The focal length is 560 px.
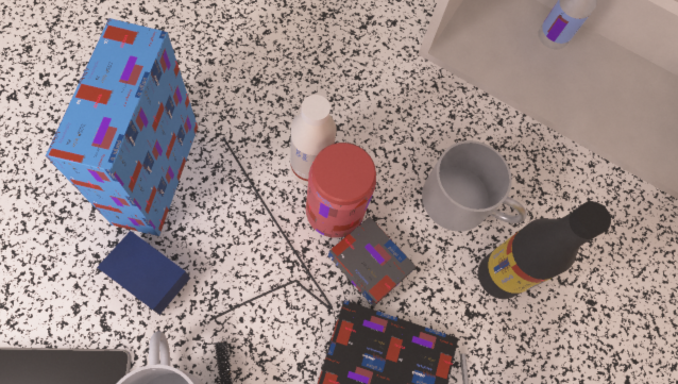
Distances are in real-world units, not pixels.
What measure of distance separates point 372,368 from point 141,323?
0.874 feet

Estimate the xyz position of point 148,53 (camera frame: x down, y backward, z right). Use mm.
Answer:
(-132, -537, -181)

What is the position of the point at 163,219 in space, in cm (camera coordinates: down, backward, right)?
(3.3, -67.7, -21.1)

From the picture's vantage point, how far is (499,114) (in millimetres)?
782

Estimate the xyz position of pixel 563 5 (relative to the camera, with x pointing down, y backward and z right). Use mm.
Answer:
(-251, -747, 304)

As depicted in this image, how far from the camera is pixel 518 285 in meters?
0.62

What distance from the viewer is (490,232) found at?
71.7 centimetres

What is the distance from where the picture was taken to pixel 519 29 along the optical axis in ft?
2.70

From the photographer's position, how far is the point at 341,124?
0.75 metres

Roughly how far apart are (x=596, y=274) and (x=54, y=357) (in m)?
0.65

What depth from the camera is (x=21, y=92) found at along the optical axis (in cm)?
73.1

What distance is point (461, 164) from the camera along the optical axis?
0.73 meters

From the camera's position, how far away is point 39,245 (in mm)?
663

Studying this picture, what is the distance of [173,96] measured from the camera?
24.02 inches
